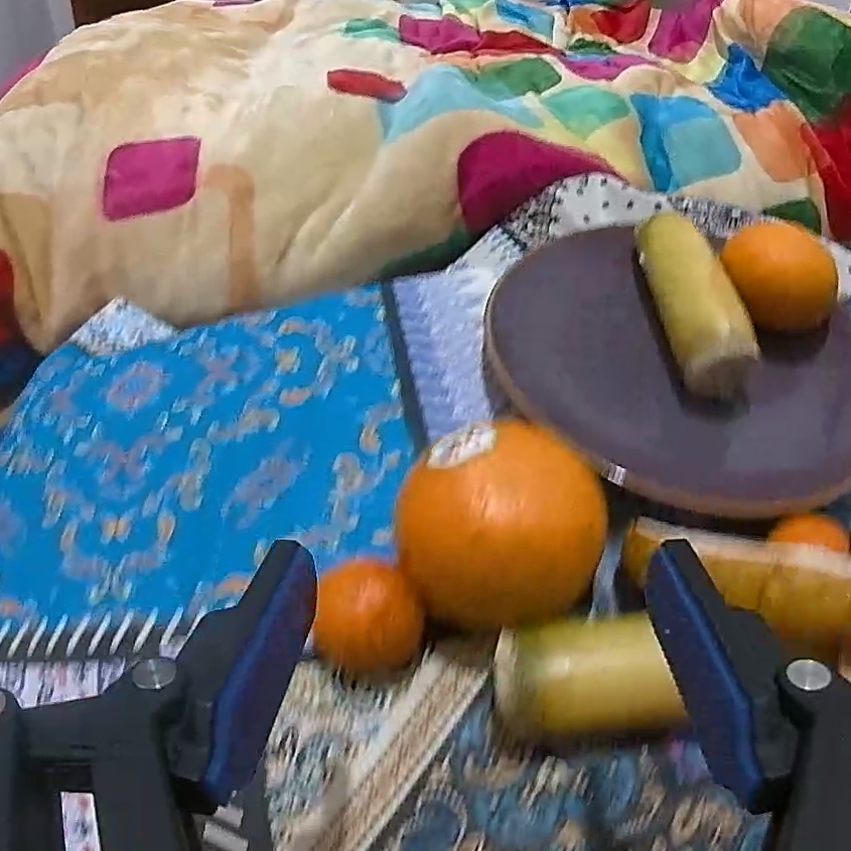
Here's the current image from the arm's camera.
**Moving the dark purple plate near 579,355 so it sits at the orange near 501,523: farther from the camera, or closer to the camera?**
closer

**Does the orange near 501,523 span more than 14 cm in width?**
no

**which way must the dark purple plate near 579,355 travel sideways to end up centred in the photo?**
left

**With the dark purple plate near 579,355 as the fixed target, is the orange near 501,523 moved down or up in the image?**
up

